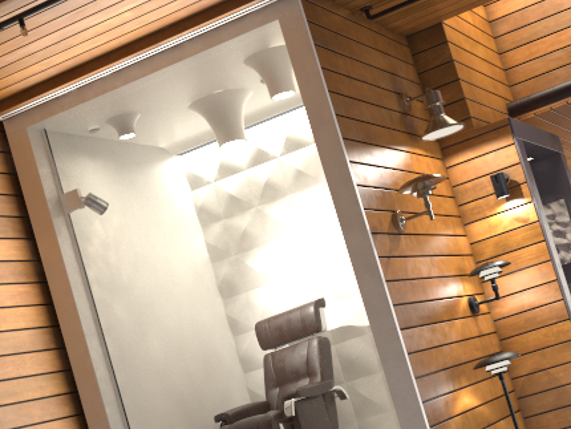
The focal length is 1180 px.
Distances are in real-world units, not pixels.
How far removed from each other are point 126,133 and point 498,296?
2.51 metres

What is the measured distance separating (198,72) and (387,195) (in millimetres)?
1341

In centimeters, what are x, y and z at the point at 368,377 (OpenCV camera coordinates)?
(56, 112, 800)

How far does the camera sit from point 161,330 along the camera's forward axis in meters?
7.69

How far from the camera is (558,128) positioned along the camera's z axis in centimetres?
980

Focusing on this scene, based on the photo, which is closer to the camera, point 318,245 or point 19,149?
point 19,149

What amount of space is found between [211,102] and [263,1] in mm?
1304

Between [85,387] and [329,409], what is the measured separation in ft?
5.00

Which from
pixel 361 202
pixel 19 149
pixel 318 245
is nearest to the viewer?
pixel 361 202

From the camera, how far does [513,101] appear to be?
28.8 feet

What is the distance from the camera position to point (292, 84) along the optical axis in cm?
702

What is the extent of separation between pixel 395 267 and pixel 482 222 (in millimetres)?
1519

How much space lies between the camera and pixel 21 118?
7.20 metres

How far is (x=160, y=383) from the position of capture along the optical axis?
748 cm

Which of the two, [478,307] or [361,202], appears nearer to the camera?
[361,202]

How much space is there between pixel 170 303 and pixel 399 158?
75.0 inches

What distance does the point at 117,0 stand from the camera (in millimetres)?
6039

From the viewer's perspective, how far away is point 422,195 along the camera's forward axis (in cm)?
657

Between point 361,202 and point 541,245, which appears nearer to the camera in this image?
point 361,202

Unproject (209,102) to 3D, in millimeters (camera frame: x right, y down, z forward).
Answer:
(-469, -696, 7571)

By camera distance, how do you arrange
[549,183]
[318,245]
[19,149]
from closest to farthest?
[19,149]
[318,245]
[549,183]

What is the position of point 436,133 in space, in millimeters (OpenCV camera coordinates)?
(936, -505, 7302)

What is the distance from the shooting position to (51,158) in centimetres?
728
